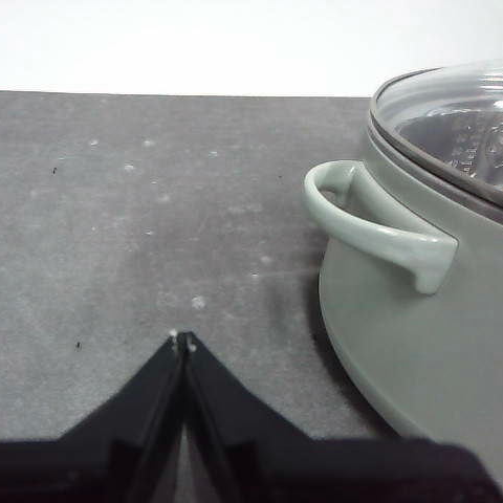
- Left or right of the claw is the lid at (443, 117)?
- Right
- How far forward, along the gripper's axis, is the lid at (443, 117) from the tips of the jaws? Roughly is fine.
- 7 in
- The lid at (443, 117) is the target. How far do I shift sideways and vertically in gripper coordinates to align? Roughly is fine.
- Right: 6 in, up: 2 in
